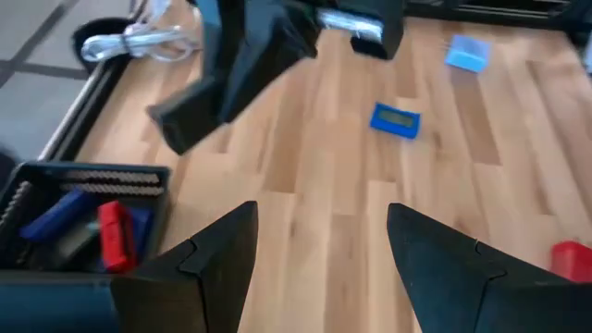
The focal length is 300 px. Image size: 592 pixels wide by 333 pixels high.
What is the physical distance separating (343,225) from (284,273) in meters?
0.09

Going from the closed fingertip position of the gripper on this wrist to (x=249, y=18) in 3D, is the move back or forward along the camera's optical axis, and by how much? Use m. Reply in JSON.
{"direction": "forward", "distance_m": 0.069}

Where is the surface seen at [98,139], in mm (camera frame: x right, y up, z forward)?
(-262, 40, 389)

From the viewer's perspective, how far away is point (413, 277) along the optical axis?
8.8 cm

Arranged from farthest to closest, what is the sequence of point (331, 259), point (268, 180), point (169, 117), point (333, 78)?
point (333, 78) → point (268, 180) → point (331, 259) → point (169, 117)

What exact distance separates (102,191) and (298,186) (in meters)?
0.22

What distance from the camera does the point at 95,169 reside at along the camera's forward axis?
0.31m

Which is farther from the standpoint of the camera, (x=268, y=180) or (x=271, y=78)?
(x=268, y=180)

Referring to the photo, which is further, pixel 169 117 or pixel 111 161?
pixel 111 161

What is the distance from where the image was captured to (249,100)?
0.20m

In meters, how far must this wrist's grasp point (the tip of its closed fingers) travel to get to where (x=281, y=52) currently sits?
0.13

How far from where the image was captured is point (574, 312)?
1.67 inches

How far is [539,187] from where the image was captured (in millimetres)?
373

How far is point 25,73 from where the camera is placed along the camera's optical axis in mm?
1602

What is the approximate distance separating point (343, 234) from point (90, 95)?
1.266 ft

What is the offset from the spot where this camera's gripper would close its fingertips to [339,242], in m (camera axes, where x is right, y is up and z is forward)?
(0.036, -0.062, 0.222)

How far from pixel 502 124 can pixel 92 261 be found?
541 millimetres

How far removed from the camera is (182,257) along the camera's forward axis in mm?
66

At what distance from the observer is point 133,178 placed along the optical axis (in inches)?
12.40

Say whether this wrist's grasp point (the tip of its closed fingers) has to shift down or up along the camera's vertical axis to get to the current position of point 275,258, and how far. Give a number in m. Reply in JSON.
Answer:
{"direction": "down", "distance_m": 0.077}

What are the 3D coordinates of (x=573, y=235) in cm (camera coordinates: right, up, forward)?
(31.8, -7.6, 34.2)

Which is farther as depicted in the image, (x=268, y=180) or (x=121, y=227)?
(x=268, y=180)

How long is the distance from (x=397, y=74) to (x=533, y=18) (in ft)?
0.96

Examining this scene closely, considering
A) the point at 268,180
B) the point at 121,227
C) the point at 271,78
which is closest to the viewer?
the point at 271,78

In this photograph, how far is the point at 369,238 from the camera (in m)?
0.34

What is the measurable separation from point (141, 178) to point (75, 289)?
313 mm

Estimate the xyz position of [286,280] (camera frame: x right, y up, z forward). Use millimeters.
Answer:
(-12, -115, 310)
